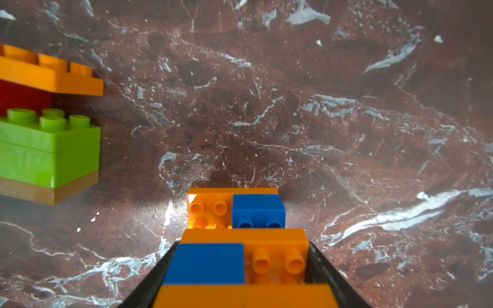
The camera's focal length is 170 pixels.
The orange brick near (209, 202) stays put; to reach it, must the blue brick near (202, 263) move farther from the camera or closer to it? farther
If the blue brick near (202, 263) were picked up and set down at the green brick near (50, 134), which way would it have moved across the image: left or right? left
Horizontal direction for moving the orange brick near (209, 202) to the green brick near (50, 134)? (left/right) left
Which direction in the image, down or up, should the orange brick near (209, 202) be moved toward the blue brick near (202, 263)? down
Is the blue brick near (202, 263) too wide for a parallel gripper with a 3 cm stroke? nope
which way does the green brick near (50, 134) move in the image to get to the blue brick near (202, 263), up or down? down
